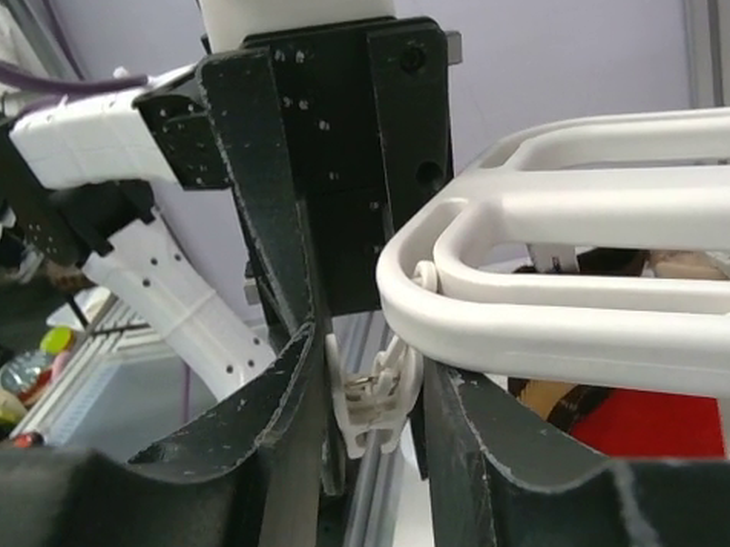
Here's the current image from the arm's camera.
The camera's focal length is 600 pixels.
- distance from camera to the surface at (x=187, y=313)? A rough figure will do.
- Roughly 0.52m.
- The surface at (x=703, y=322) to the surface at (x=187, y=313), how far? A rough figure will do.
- Estimated: 0.47m.
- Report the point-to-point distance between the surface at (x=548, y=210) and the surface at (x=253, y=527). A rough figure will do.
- 0.11m
